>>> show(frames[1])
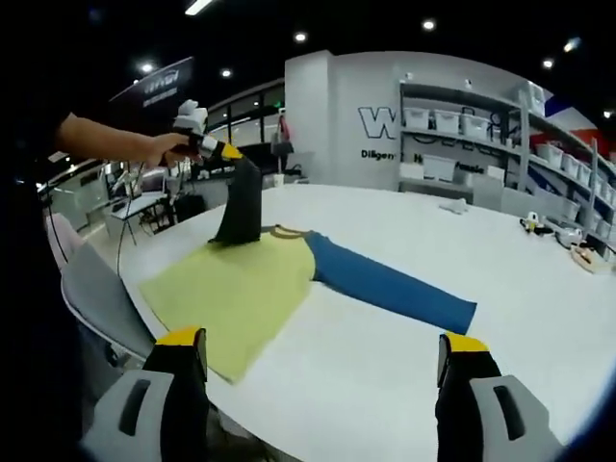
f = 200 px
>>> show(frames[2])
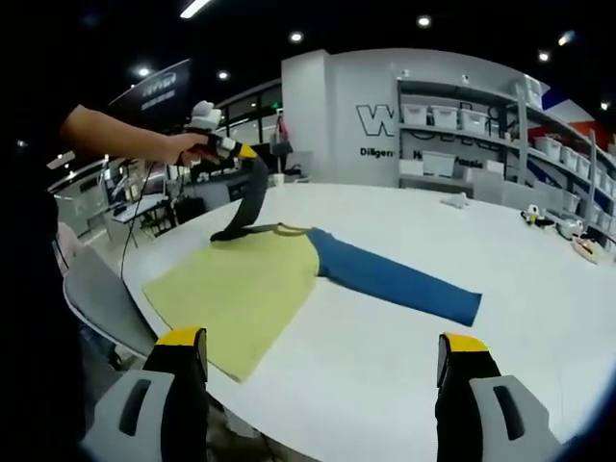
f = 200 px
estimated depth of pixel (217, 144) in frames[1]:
0.35 m
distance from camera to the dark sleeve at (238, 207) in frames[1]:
0.45 m
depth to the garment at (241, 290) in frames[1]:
0.36 m
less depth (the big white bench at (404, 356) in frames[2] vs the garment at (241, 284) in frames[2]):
The big white bench
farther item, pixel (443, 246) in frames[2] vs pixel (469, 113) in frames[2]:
Pixel (469, 113) in frames[2]
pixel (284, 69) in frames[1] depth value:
2.62 m
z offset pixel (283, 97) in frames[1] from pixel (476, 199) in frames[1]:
1.59 m
